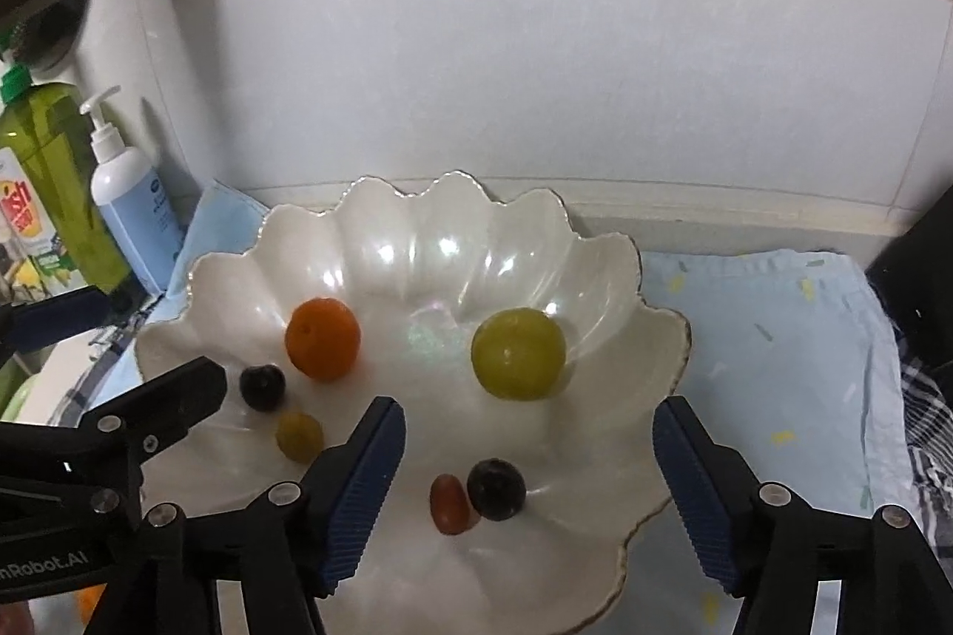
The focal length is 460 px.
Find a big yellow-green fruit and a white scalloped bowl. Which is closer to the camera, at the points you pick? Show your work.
Big yellow-green fruit: pixel (519, 352), depth: about 21.3 cm
White scalloped bowl: pixel (449, 185), depth: about 29.0 cm
Depths: 21.3 < 29.0
Closer to the camera: big yellow-green fruit
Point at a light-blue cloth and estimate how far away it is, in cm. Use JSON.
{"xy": [767, 333], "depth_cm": 25.8}
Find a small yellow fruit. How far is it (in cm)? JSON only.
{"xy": [299, 436], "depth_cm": 19.7}
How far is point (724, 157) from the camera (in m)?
0.28
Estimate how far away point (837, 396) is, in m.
0.23
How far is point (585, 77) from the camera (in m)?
0.25
